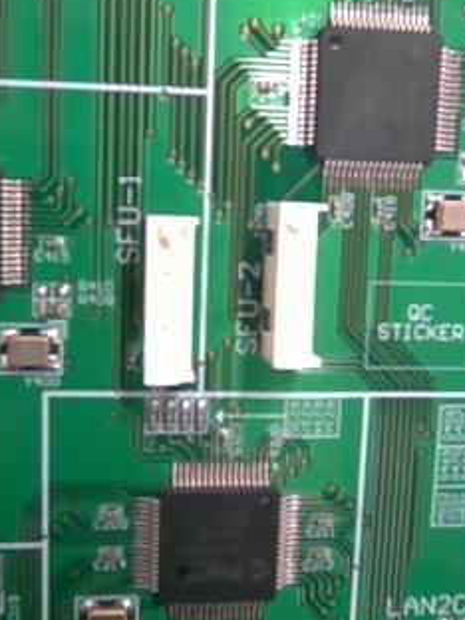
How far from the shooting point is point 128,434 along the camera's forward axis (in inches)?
2.45

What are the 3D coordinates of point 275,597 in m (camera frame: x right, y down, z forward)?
(0.004, 0.024, 0.066)

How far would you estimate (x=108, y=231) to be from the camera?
60mm

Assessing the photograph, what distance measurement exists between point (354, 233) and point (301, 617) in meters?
0.033

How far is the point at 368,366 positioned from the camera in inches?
2.56

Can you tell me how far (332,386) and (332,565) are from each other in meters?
0.016

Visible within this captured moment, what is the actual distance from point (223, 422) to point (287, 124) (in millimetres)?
24

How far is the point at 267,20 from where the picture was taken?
0.060 m

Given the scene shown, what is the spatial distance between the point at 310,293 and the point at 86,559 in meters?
0.028

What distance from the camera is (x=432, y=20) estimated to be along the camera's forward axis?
0.062 meters

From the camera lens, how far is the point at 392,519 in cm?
6.7

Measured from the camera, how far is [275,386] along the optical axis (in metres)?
0.064

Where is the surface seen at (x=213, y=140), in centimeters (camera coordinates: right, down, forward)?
(-0.2, -1.3, 6.1)

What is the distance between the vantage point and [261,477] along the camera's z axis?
65mm

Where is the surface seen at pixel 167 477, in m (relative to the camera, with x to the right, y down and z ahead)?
(-0.005, 0.014, 0.063)

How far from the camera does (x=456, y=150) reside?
0.210 feet

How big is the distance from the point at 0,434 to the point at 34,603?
0.58 inches

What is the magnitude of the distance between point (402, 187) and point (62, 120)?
0.027 meters
